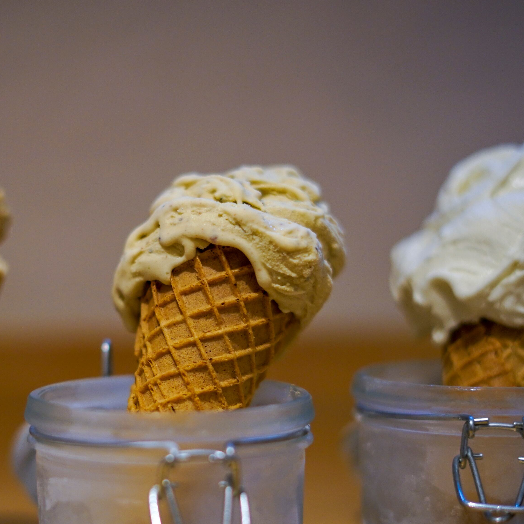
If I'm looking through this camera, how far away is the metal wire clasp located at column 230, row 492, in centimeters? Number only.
48.4
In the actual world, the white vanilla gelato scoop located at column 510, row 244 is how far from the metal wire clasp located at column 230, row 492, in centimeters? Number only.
15.4
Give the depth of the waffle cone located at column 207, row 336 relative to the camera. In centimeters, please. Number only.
51.2
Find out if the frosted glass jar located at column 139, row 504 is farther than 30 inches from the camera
No.
